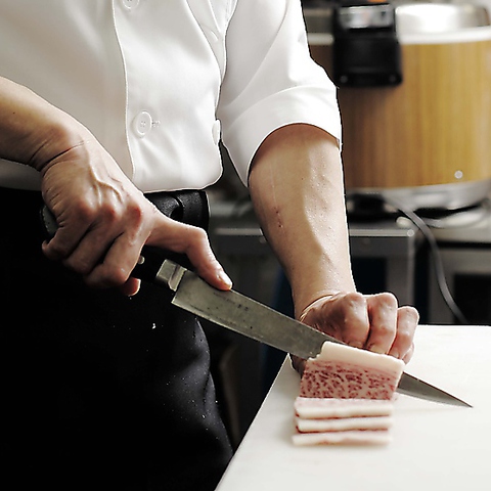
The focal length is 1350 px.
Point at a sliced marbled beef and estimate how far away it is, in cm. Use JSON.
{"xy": [346, 397], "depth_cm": 107.8}
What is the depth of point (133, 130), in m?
1.202
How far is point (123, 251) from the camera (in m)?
1.042
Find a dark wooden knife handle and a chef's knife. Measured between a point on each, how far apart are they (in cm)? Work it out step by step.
Dark wooden knife handle: at (146, 254), depth ~ 108.8 cm
Chef's knife: at (248, 314), depth ~ 108.4 cm
Difference across the image ~ 9.5 cm
Depth difference = 108.8 - 108.4 = 0.4 cm
Straight-line distance = sqrt(difference across the image**2 + depth difference**2) = sqrt(9.5**2 + 0.4**2) = 9.5 cm
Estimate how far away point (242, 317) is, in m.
1.083
